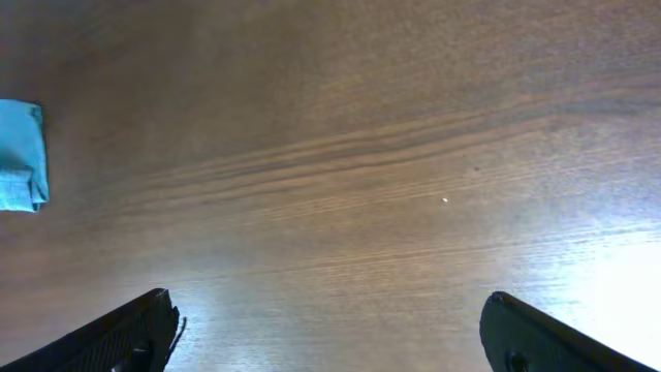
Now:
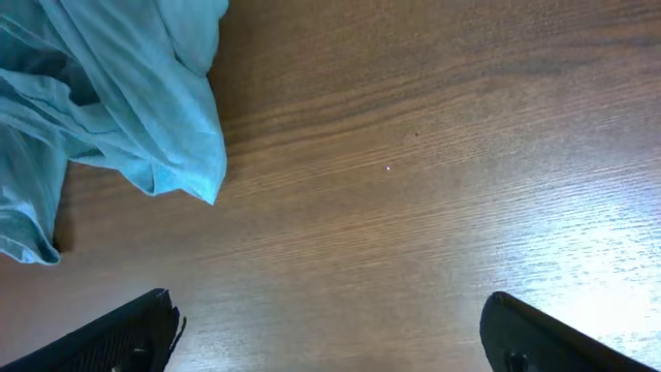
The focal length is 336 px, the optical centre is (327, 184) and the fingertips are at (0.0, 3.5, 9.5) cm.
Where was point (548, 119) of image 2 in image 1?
[621, 161]
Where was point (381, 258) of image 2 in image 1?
[432, 289]
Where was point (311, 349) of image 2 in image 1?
[355, 371]
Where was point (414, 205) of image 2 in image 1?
[471, 238]
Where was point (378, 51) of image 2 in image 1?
[443, 85]
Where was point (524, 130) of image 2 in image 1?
[592, 171]
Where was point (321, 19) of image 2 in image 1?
[388, 54]
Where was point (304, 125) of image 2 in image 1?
[365, 152]
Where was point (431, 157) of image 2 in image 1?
[490, 192]
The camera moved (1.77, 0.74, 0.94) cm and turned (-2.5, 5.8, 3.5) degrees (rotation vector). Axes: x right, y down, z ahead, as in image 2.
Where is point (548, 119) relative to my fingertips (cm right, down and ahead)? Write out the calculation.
Same point in image 1: (621, 161)
Lens distortion: small
Without the rotation = (621, 161) rotated by (2.5, -5.8, -3.5) degrees = (565, 133)
Shift in x = 565 - 548 = 17 px
Pixels from centre = 565 - 327 = 238 px
Depth = (focal length * move right - pixels from centre * move ahead) / shift = (336 * 1.77 - 238 * 0.94) / 17 = (594.72 - 223.72) / 17 = 371 / 17 = 21.8 cm
Right of the camera ~ 14.5 cm
Down from the camera ~ -4.3 cm
Offset = (right, down, depth) - fingertips = (14.5, -4.3, 21.8) - (0.0, 3.5, 9.5) = (14.5, -7.8, 12.3) cm
Would closing now pinch that exact spot? no
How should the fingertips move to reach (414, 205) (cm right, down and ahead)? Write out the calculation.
Same point in image 1: (471, 238)
Lens distortion: small
Without the rotation = (471, 238) rotated by (2.5, -5.8, -3.5) degrees = (434, 214)
Shift in x = 434 - 414 = 20 px
Pixels from centre = 434 - 327 = 107 px
Depth = (focal length * move right - pixels from centre * move ahead) / shift = (336 * 1.77 - 107 * 0.94) / 20 = (594.72 - 100.58) / 20 = 494.14 / 20 = 24.7 cm
Right of the camera = (x - centre x) * depth / focal length = (414 - 327) * 24.7 / 336 = 6.4 cm
Down from the camera = (y - centre y) * depth / focal length = (205 - 184) * 24.7 / 336 = 1.5 cm
Offset = (right, down, depth) - fingertips = (6.4, 1.5, 24.7) - (0.0, 3.5, 9.5) = (6.4, -2.0, 15.2) cm
Would closing now pinch that exact spot? no
